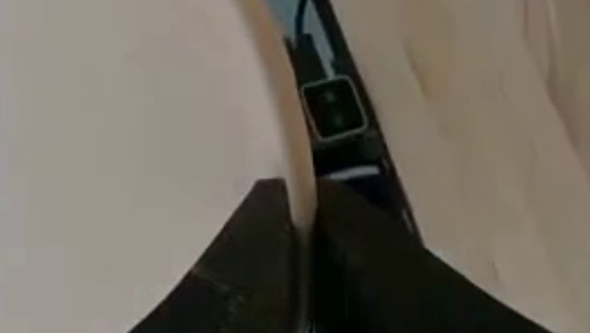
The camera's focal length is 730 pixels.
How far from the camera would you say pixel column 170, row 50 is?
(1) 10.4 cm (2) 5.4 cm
1
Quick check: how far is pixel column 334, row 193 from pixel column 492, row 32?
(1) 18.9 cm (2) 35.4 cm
2
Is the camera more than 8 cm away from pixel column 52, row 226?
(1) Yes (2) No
1
